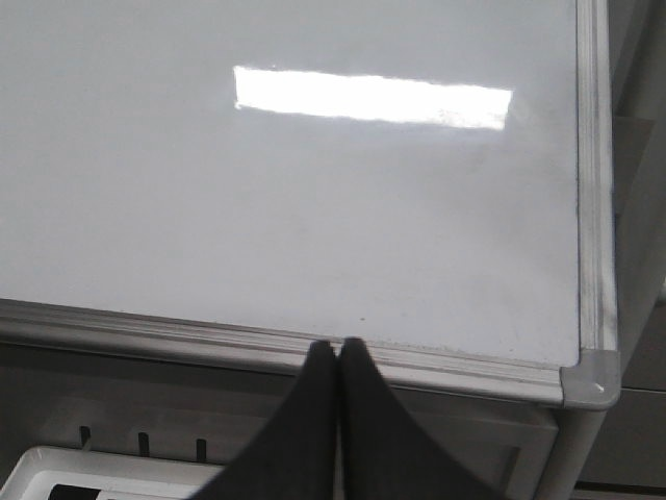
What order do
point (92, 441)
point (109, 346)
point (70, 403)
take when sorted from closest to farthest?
1. point (109, 346)
2. point (70, 403)
3. point (92, 441)

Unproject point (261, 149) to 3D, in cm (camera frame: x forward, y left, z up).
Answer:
(29.2, 4.3, 5.1)

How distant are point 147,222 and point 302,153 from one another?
0.094 m

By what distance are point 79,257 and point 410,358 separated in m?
0.183

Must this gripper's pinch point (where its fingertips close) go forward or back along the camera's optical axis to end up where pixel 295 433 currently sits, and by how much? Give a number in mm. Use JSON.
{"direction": "back", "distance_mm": 41}

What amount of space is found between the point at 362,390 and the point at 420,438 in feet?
0.053

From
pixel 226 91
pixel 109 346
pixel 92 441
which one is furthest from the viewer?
pixel 92 441

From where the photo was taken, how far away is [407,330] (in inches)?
10.60

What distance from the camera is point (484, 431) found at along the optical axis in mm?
287

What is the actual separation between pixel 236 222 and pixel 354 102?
10.0 centimetres

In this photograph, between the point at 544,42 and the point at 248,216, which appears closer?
the point at 248,216

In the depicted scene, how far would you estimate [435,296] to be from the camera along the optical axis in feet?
0.901

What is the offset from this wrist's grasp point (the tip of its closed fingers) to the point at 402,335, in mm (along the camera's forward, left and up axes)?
(151, -34, -19)

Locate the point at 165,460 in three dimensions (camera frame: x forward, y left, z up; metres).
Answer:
(0.363, 0.121, -0.157)

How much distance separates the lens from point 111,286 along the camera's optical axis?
10.63 inches

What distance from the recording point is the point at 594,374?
26.2 centimetres

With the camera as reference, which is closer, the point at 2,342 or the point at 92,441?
the point at 2,342

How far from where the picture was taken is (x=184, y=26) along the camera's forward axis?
0.311 metres

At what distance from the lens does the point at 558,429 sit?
28.7cm

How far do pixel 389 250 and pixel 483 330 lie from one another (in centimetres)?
6.5

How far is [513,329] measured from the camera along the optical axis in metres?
0.272

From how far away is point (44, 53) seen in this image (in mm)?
303

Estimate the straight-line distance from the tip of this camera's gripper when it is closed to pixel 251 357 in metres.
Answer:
0.151

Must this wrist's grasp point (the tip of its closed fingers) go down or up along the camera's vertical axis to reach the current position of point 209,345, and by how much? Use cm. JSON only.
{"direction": "down", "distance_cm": 2.2}

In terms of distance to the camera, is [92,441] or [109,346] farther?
[92,441]

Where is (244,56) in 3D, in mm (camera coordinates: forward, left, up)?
(307, 56, 109)

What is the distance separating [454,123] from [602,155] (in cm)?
8.7
